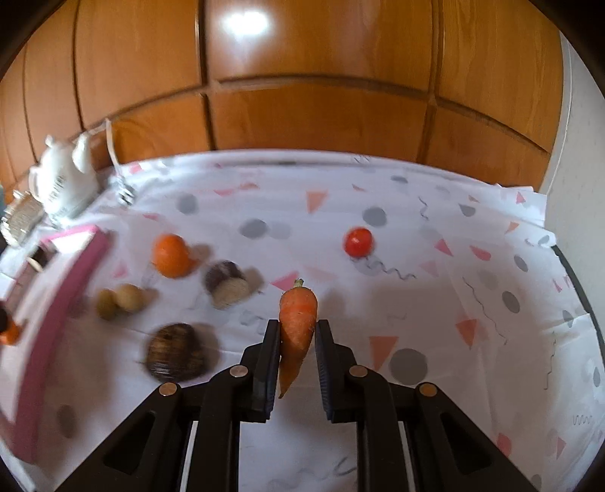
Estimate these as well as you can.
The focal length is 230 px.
I'm curious how wide the red tomato is. I need it in inches. Round it. Digits only. 1
Please estimate how far the red tomato located at x=357, y=242 lies from the patterned tablecloth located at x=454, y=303. I need it in inches. Round it. Digits only. 4
What's the camera depth reading for the red tomato in inches? Round it. Digits only. 8
Which object has the greater depth, the patterned tablecloth or the carrot? patterned tablecloth
